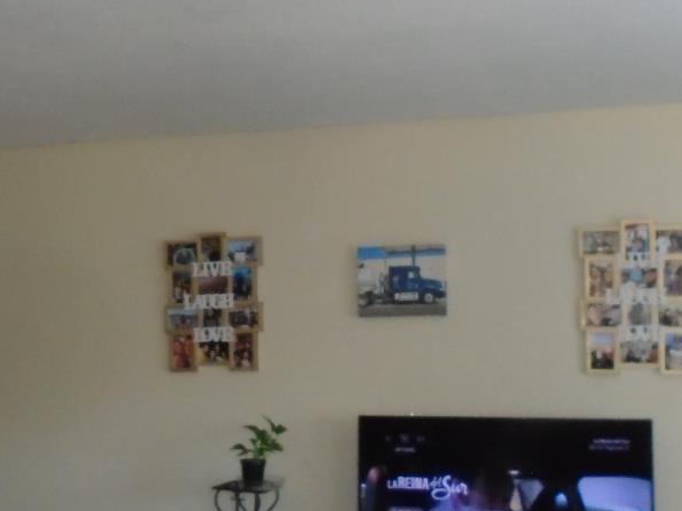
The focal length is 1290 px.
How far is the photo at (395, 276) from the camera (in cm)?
523.2
